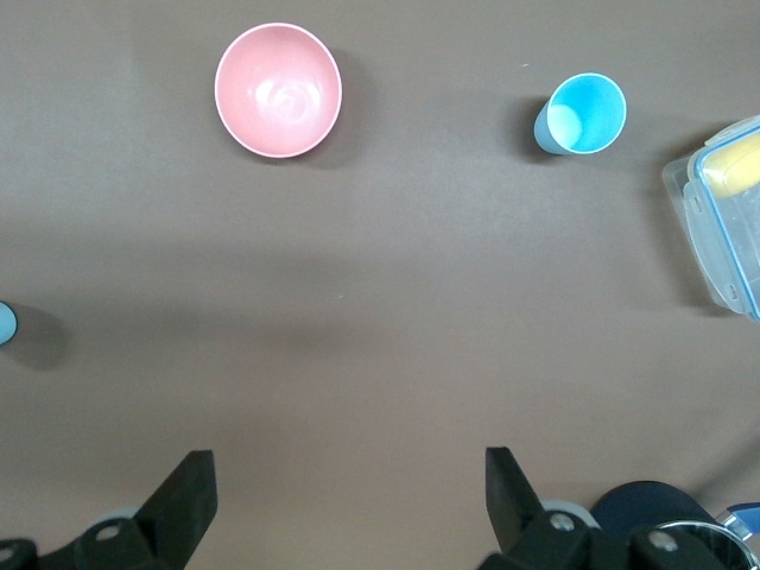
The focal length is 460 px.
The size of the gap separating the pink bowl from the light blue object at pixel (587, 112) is 209 millimeters.
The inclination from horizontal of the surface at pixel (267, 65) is 35 deg.
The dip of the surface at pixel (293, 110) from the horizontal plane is 1 deg.
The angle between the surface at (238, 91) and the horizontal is 44 deg.
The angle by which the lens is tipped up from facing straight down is 9 deg.
